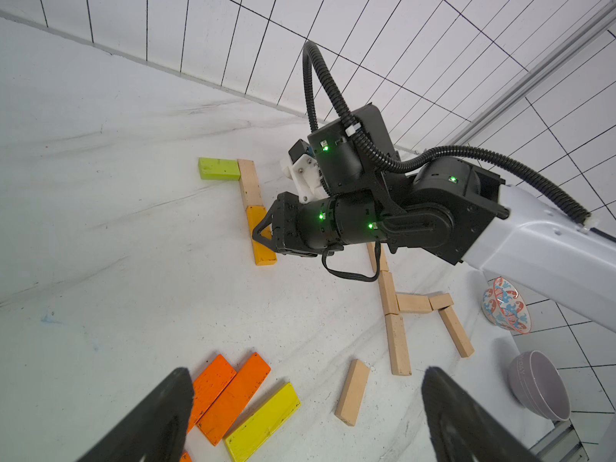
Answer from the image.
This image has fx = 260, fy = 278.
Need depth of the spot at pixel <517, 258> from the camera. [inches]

Approximately 8 in

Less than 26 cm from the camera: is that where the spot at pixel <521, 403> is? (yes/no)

No

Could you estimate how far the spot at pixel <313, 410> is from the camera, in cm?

Approximately 34 cm

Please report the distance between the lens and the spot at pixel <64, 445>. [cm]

Approximately 22 cm

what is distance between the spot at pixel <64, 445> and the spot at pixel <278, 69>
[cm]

Approximately 60 cm

